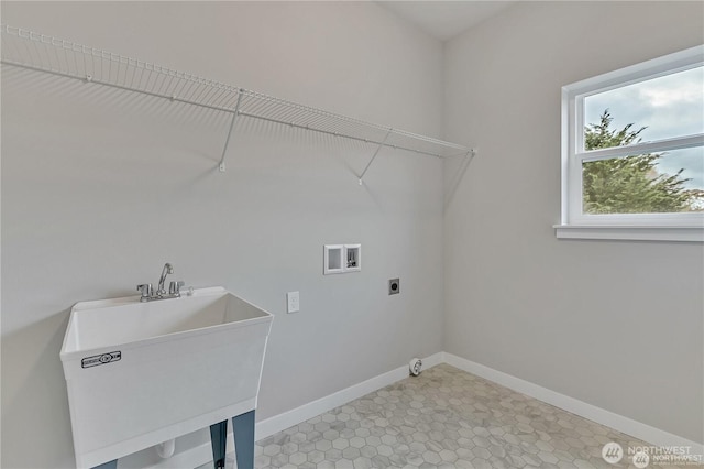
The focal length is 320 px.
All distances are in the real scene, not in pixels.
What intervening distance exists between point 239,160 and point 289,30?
0.80 meters

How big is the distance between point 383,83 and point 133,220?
1.74m

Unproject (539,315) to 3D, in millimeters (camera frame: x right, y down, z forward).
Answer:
(1226, 528, 2102)

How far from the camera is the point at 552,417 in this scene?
1.88 metres

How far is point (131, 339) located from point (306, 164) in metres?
1.17

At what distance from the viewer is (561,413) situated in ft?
6.32

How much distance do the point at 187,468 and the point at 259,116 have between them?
1.69 metres

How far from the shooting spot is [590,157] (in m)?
1.93

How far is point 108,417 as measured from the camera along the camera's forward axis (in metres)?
0.92

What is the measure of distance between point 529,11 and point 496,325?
2.14 metres

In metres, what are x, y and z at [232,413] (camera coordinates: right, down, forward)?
(-0.43, 0.64, 1.16)

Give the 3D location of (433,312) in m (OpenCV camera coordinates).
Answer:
(0.66, 0.63, 2.59)

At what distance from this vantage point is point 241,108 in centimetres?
161

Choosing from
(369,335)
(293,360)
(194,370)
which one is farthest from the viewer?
(369,335)

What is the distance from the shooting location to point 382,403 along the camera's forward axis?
2.02 meters

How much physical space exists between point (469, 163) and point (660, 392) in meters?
1.72

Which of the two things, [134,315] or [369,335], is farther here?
[369,335]

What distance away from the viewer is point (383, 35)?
7.27ft

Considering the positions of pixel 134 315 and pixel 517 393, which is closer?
pixel 134 315

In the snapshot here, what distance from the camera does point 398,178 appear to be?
7.59 feet

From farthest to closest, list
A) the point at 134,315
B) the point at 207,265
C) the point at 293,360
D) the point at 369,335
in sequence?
the point at 369,335
the point at 293,360
the point at 207,265
the point at 134,315

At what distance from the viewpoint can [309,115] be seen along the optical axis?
177 centimetres
